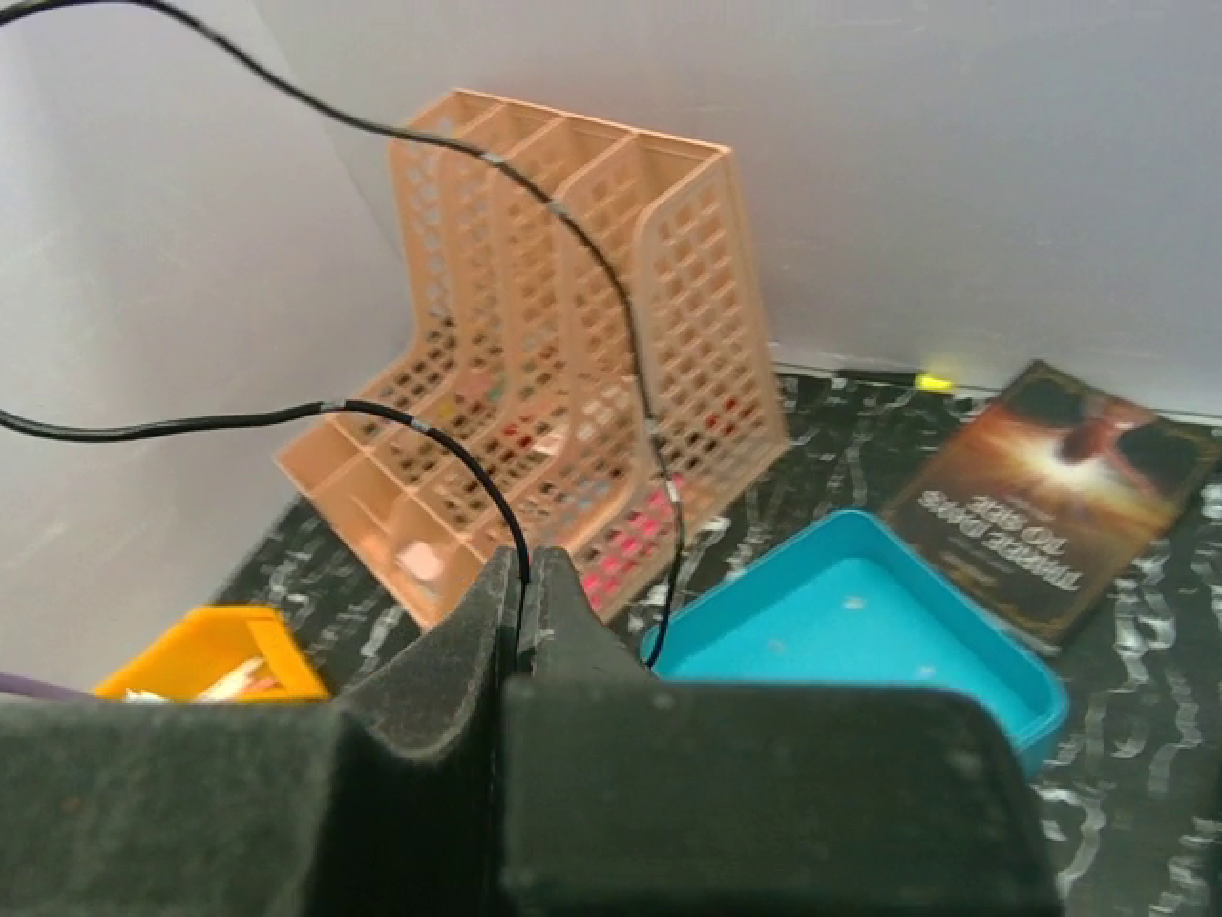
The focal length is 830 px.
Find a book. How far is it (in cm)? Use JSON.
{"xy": [1054, 486], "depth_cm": 57.9}
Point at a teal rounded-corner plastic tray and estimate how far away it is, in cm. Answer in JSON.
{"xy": [841, 612], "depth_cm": 57.7}
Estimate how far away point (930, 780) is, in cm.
3.1
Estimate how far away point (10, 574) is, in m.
0.680
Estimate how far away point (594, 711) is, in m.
0.033
